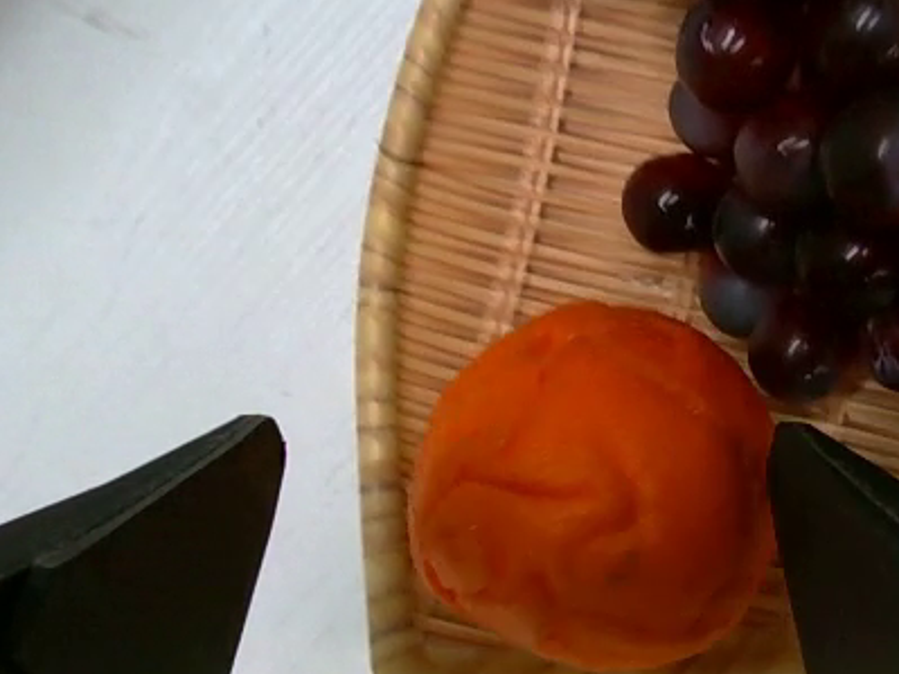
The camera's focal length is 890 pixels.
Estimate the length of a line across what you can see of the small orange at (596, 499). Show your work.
Physical size ≈ 6.0 cm
Endpoints: (544, 657), (658, 313)
Size in pixels = √((658 − 544)² + (657 − 313)²) = 362 px
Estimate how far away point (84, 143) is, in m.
0.246
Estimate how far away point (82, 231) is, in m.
0.244
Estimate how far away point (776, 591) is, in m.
0.174
